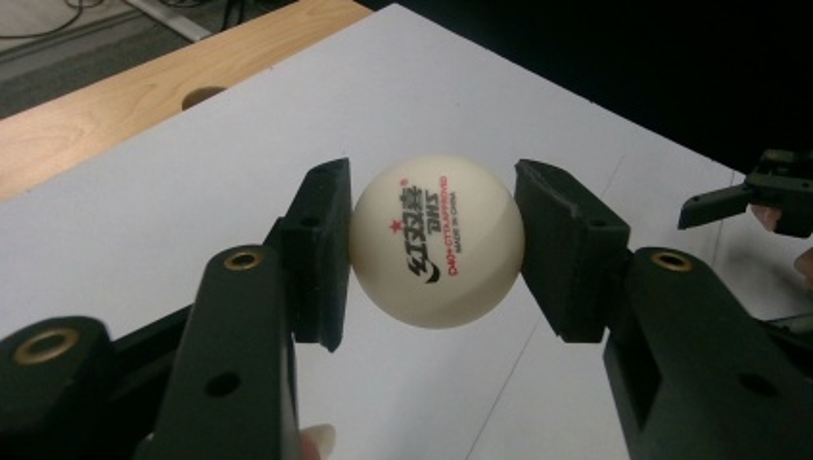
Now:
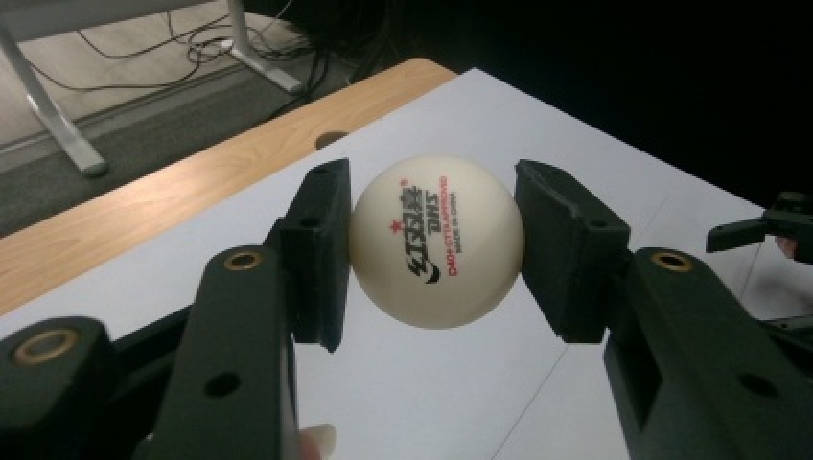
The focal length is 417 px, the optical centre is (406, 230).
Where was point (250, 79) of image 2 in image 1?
[149, 29]
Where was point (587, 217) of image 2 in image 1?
on the gripper
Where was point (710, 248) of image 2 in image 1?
[683, 223]
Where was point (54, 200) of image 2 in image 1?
out of view
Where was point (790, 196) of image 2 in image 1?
[776, 155]
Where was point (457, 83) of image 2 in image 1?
[373, 22]
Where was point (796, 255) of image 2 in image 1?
[778, 227]
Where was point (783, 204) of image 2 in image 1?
[767, 165]
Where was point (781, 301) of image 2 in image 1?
[754, 278]
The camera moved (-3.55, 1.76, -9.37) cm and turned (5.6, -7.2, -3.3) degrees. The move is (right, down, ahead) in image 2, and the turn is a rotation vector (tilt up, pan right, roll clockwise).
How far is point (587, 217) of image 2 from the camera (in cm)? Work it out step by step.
In image 1: it moves with the camera, so can't triangulate
Depth ≈ 8.3 cm
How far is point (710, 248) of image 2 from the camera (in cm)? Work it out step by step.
In image 1: (683, 223)
Lens distortion: small
Corrected for the turn = (683, 223) rotated by (-5.6, 7.2, 3.3) degrees = (766, 285)
Parallax in x = 766 - 710 = 56 px
Pixels from centre = 766 - 406 = 360 px
Depth = (focal length × move right - pixels from centre × move ahead) / parallax = (417 × (-3.55) - 360 × (-9.37)) / 56 = (-1480.35 - (-3373.2)) / 56 = 1892.85 / 56 = 33.8 cm
